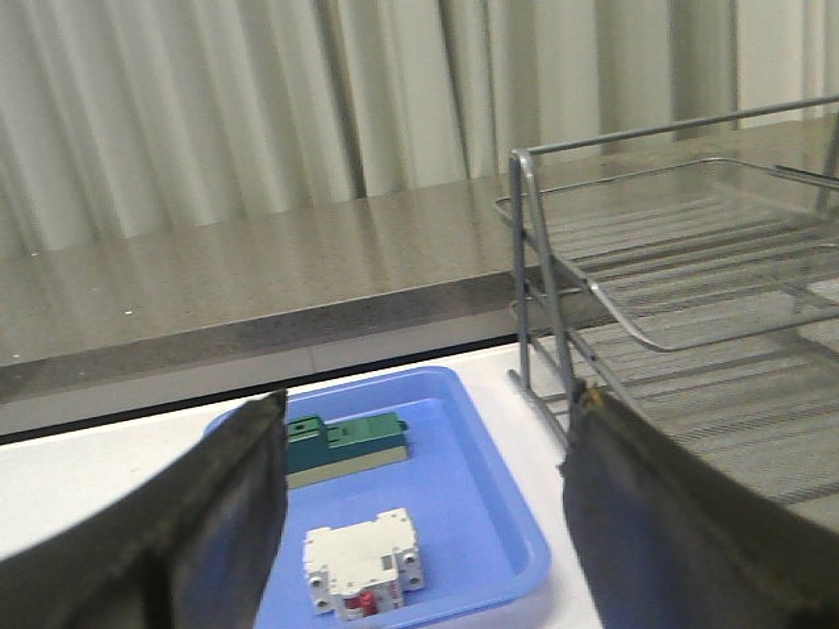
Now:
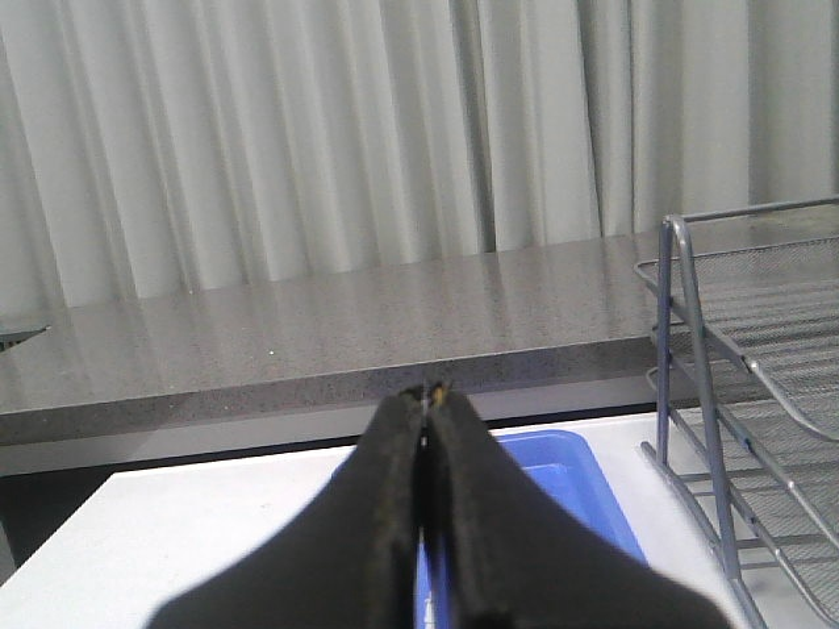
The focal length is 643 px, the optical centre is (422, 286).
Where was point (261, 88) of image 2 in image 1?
[96, 25]
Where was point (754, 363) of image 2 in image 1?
[595, 286]
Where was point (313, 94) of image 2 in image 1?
[157, 31]
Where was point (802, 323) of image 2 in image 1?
[641, 248]
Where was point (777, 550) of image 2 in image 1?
hidden
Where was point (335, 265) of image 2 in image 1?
[197, 217]
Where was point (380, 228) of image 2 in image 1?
[244, 177]
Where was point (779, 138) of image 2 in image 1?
[625, 80]
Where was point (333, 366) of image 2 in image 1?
[199, 321]
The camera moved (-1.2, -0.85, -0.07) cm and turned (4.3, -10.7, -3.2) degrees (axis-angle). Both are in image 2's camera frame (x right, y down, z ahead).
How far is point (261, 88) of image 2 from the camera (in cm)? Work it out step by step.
Same point in image 1: (96, 25)
Lens distortion: small
Without the rotation = (96, 25) rotated by (-4.3, 10.7, 3.2) degrees = (254, 83)
Parallax in x = 254 − 261 = -7 px, too small to triangulate
Estimated depth ≈ 127.6 cm
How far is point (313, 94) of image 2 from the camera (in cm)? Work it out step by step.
Same point in image 1: (157, 31)
Lens distortion: small
Without the rotation = (157, 31) rotated by (-4.3, 10.7, 3.2) degrees = (306, 87)
Parallax in x = 306 − 313 = -7 px, too small to triangulate
Estimated depth ≈ 124.1 cm
